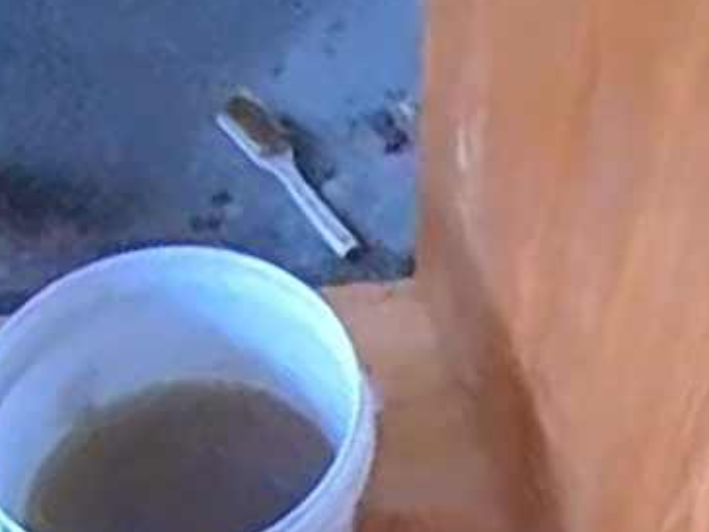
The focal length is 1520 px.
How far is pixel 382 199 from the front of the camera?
1.375 meters

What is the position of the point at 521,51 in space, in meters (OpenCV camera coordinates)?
(0.097, -0.125, 0.883)

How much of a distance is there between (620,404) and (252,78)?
28.04 inches

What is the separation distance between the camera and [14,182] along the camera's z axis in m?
1.380

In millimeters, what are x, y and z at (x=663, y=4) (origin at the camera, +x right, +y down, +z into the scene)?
(137, -116, 671)

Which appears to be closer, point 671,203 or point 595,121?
point 671,203

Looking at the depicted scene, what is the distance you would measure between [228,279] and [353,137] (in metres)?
0.407

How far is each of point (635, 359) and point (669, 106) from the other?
0.521 ft

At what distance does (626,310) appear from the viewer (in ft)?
2.619

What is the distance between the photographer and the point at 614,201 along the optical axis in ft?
2.601

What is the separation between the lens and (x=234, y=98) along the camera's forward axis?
55.70 inches

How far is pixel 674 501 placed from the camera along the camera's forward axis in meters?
0.777

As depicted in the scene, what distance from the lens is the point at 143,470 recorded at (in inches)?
41.36

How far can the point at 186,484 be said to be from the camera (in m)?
1.061

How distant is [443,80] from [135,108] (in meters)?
0.468

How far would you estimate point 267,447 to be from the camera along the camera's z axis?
1062 mm

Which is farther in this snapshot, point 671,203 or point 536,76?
point 536,76

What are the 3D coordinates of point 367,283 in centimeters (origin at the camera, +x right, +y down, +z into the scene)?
(1.1, 1.5, 128.5)

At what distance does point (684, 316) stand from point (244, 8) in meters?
0.905

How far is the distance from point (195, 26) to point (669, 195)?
2.928ft
